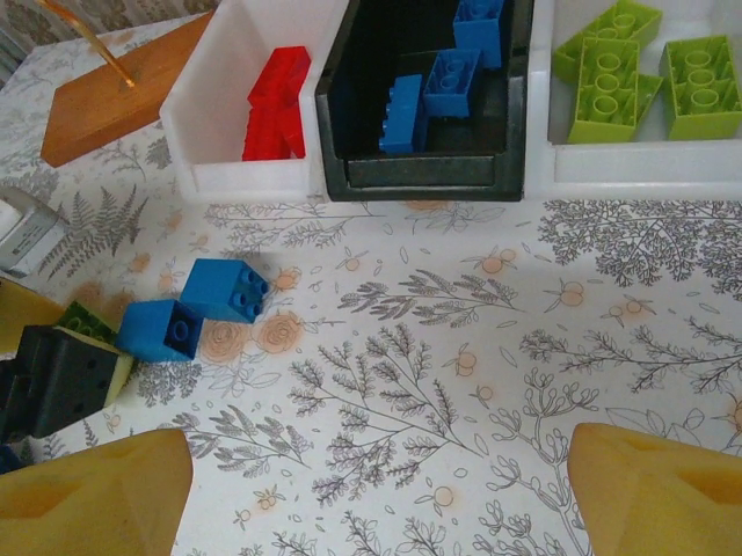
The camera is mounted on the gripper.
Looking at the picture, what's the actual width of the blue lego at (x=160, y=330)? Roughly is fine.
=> Something like 48 millimeters.
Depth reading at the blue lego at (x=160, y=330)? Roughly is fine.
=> About 282 millimeters from the camera.
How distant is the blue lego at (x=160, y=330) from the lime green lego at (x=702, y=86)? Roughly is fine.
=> Approximately 352 millimeters.
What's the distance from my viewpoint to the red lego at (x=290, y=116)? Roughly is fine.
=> The depth is 337 millimeters.
